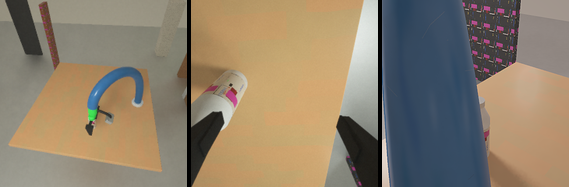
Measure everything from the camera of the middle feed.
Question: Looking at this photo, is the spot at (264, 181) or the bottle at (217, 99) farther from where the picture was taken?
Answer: The spot at (264, 181)

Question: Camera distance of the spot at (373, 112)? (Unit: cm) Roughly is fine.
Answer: 139 centimeters

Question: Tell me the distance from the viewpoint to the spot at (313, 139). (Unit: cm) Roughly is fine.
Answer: 35 centimeters

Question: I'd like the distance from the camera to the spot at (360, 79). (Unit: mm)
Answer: 1206 millimeters

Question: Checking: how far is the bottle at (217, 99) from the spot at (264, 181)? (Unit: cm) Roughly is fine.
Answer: 41 centimeters

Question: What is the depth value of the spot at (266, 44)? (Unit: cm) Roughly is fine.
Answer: 23 centimeters

